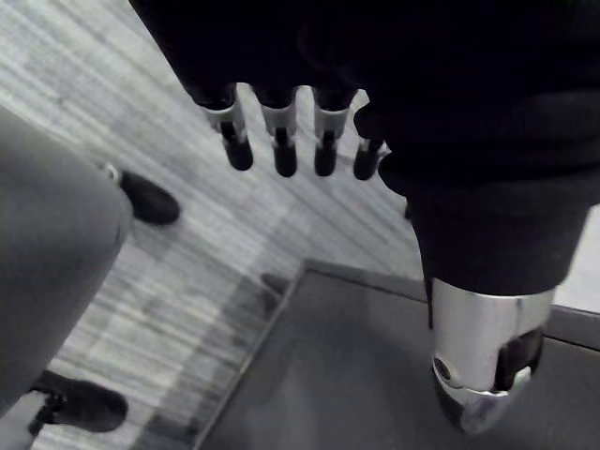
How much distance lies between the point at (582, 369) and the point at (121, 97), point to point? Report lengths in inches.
26.8 inches
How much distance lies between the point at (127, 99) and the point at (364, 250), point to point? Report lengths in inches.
24.4 inches
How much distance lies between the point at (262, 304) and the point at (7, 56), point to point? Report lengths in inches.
24.3 inches
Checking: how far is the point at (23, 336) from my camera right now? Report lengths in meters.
0.148 meters
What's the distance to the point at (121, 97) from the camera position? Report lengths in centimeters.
51.9 centimeters
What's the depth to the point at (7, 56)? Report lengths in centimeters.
44.3 centimeters
